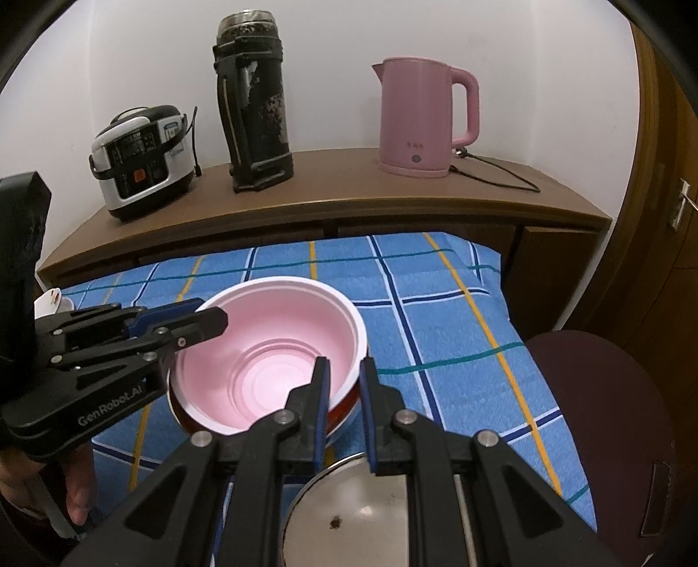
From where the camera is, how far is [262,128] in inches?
13.66

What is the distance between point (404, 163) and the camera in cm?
42.3

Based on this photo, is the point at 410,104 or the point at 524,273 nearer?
the point at 410,104

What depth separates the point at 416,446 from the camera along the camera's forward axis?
65 millimetres

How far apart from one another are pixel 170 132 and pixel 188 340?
45.5 cm

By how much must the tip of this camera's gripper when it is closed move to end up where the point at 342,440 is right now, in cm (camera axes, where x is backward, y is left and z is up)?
(-3.4, 0.0, -6.0)

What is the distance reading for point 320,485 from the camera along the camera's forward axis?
0.11 m

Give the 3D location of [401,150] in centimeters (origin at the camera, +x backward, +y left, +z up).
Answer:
(-41.3, -10.6, 26.1)

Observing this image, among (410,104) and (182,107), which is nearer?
(410,104)

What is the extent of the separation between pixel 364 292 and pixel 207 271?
0.659 ft

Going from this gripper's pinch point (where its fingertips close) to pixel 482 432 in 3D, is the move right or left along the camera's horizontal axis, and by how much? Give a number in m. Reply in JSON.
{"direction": "right", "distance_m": 0.042}

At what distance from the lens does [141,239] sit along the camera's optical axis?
1.106 ft

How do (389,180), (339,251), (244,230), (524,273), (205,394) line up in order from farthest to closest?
(524,273), (389,180), (244,230), (339,251), (205,394)

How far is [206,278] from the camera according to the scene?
303mm

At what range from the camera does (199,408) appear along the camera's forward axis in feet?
0.41

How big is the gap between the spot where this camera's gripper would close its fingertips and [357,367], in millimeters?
7

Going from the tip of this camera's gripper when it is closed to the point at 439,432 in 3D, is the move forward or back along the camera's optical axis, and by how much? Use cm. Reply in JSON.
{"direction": "back", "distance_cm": 6.0}

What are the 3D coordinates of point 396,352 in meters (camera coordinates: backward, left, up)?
(-0.219, -0.047, -0.046)

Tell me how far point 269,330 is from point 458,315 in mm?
177

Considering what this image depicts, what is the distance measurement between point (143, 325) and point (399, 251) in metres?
0.29

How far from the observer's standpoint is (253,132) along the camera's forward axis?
341 mm

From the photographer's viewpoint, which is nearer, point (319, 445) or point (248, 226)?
point (319, 445)

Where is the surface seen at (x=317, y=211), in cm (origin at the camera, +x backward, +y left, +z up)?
(-35.6, 3.2, 12.0)

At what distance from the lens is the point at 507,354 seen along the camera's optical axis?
20.6cm

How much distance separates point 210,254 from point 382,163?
350 millimetres

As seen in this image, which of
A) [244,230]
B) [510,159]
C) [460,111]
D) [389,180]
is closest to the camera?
[244,230]

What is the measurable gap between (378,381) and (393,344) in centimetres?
12.8
